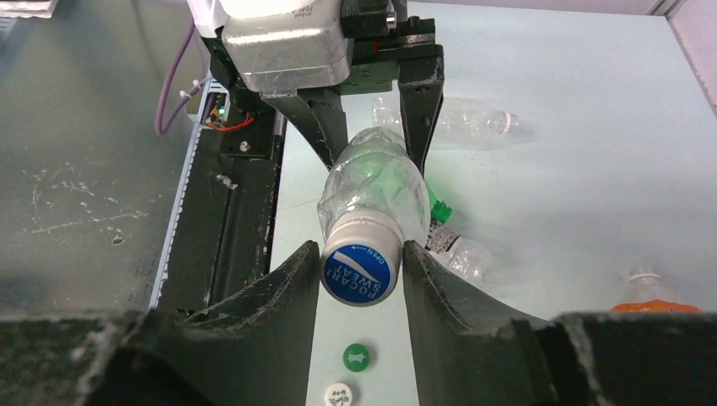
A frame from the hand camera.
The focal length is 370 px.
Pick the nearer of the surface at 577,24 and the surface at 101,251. The surface at 101,251
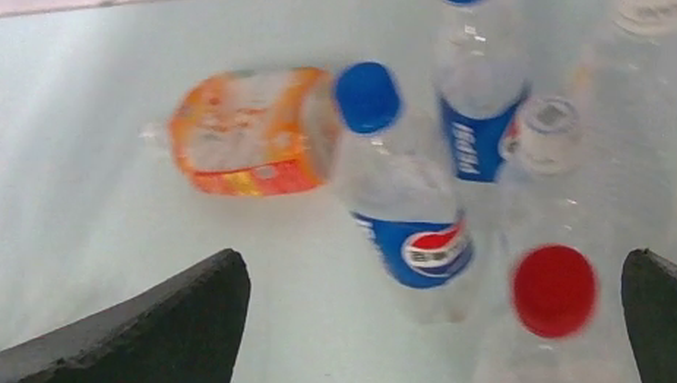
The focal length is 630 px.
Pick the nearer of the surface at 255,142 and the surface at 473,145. The surface at 473,145
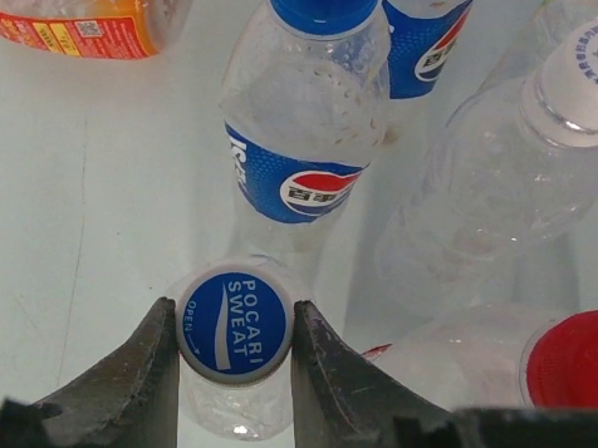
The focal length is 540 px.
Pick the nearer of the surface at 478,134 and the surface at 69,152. The surface at 478,134
